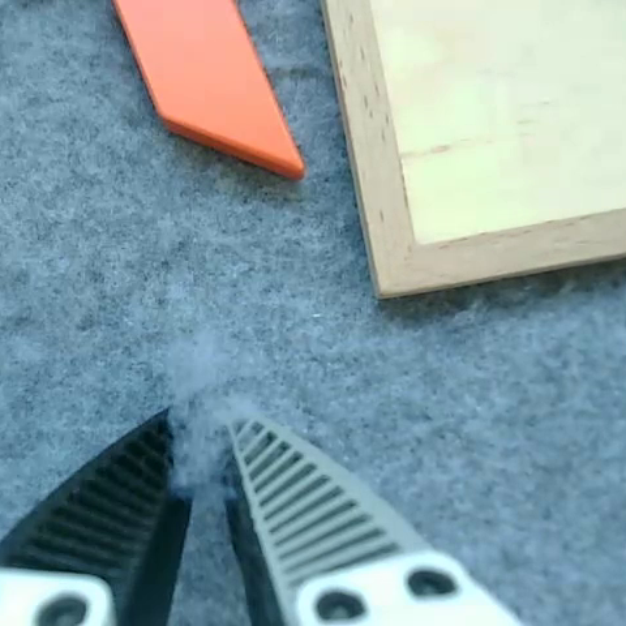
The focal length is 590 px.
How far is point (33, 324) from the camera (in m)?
0.14
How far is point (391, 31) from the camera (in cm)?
13.1
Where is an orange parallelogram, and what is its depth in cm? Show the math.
Pixel: (210, 90)
Endpoints: (156, 110), (261, 66)
Size in pixels = sqrt((261 - 156)^2 + (110 - 66)^2) = 114 px
True size: about 2.4 cm
Depth = focal length * true size / size in pixels = 590 * 2.4 / 114 = 12.4 cm
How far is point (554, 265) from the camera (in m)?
0.12
